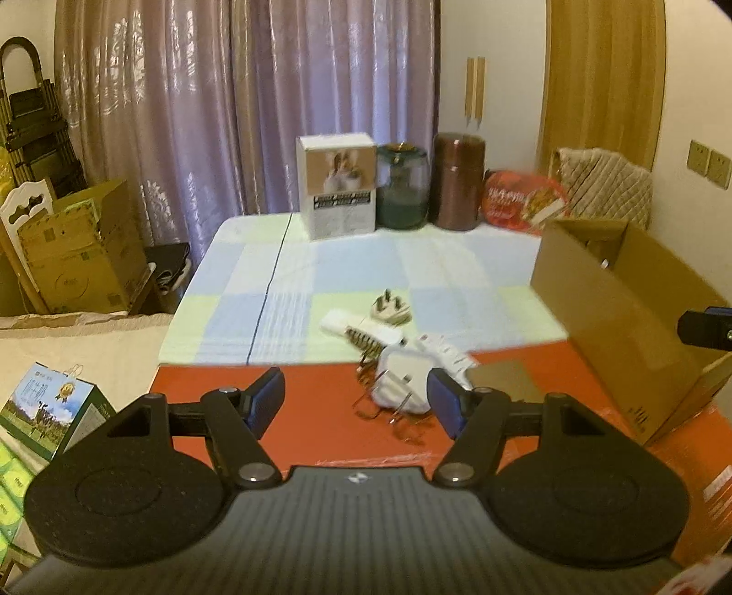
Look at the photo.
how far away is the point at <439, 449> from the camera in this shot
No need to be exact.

31 centimeters

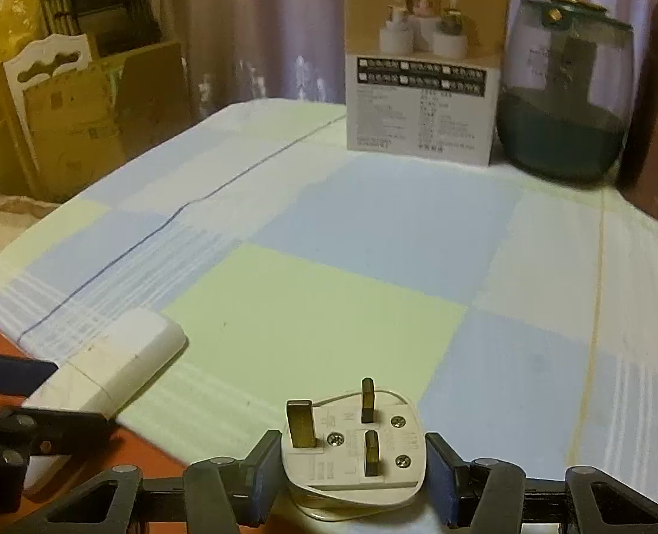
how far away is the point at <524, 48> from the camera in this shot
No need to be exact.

32 centimeters

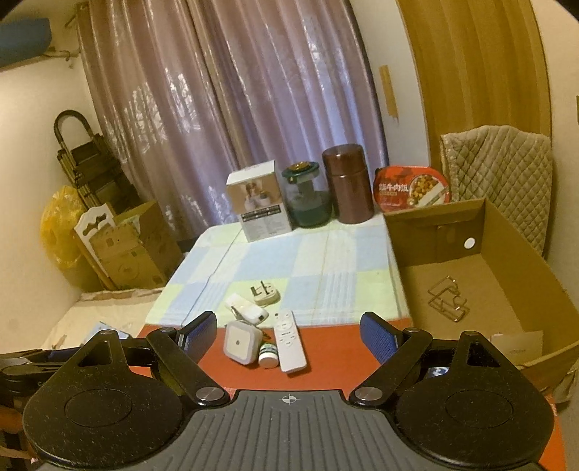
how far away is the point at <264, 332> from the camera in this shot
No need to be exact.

49 centimeters

